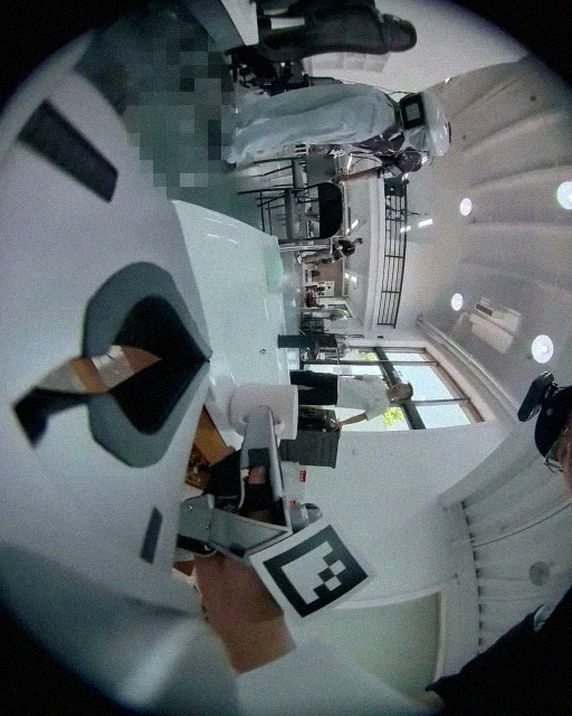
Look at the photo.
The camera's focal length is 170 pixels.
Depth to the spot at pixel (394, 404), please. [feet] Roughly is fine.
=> 11 feet
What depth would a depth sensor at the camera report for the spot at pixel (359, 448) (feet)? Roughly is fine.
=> 7 feet
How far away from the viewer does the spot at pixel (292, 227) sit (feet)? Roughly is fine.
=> 4 feet
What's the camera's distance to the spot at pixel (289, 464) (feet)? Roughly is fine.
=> 5 feet
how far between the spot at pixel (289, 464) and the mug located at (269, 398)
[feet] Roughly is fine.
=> 5 feet
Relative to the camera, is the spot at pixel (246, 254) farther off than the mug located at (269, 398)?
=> Yes
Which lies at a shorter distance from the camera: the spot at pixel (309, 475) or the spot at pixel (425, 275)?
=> The spot at pixel (309, 475)
